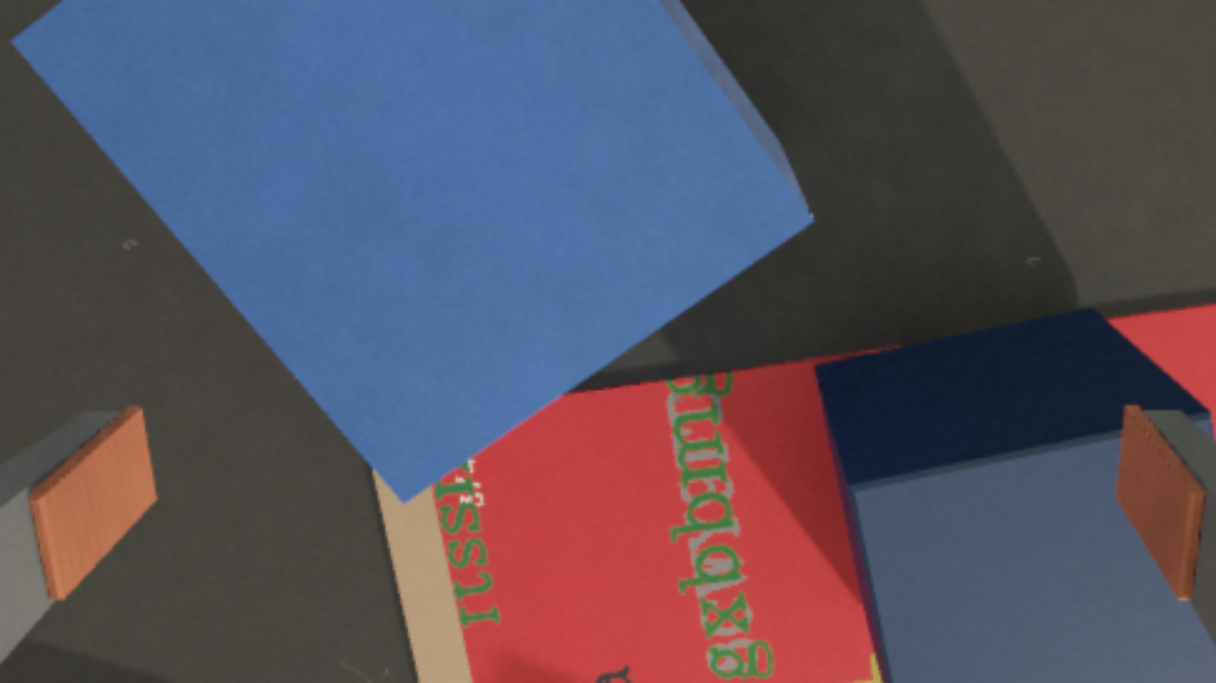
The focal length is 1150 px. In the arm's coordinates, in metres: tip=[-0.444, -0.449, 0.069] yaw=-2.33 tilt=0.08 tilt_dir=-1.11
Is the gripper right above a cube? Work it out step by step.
Cube: at (1017, 554)
Spot straight below the gripper: (662, 246)
Gap right in the picture: about 0.050 m
Gap up in the picture: about -0.031 m
Picture right, in the arm's axes = (cos(yaw), sin(yaw)) = (cos(-2.33), sin(-2.33)) = (-0.688, -0.725)
Picture up, in the arm's axes = (-sin(yaw), cos(yaw)) = (0.725, -0.688)
Move = gap right * picture right + gap up * picture up = 0.050 * (-0.688, -0.725) + (-0.031) * (0.725, -0.688) = (-0.057, -0.015) m
Target = tip + move = (-0.444, -0.449) + (-0.057, -0.015) = (-0.501, -0.464) m
Distance to move = sqrt((-0.057)^2 + (-0.015)^2) = 0.059 m
Lined up (within 0.02 m)? 0.059 >= 0.02, so no
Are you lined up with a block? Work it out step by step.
Block: at (424, 106)
Spot straight below the gripper: (662, 246)
Gap right in the picture: about -0.024 m
Gap up in the picture: about 0.032 m
Picture right, in the arm's axes = (cos(yaw), sin(yaw)) = (cos(-2.33), sin(-2.33)) = (-0.688, -0.725)
Picture up, in the arm's axes = (-sin(yaw), cos(yaw)) = (0.725, -0.688)
Move = gap right * picture right + gap up * picture up = -0.024 * (-0.688, -0.725) + 0.032 * (0.725, -0.688) = (0.040, -0.005) m
Target = tip + move = (-0.444, -0.449) + (0.040, -0.005) = (-0.404, -0.454) m
Distance to move = sqrt(0.040^2 + (-0.005)^2) = 0.040 m
Lined up (within 0.02 m)? 0.040 >= 0.02, so no
